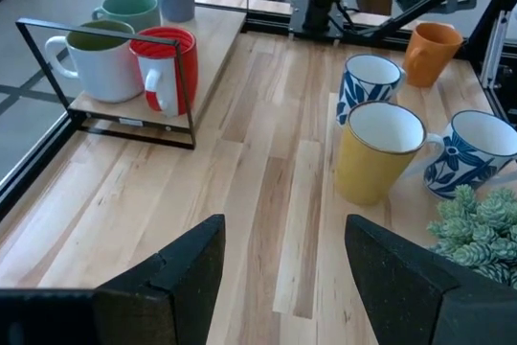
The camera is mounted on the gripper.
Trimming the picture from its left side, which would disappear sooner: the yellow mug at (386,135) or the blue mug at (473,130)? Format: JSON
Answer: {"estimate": "the yellow mug"}
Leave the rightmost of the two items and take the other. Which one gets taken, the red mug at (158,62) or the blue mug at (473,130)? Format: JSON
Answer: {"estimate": "the red mug"}
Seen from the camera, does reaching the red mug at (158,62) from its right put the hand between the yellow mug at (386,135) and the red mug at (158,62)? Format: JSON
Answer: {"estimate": "yes"}
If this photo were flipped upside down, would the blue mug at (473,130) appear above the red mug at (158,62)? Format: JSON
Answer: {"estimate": "yes"}
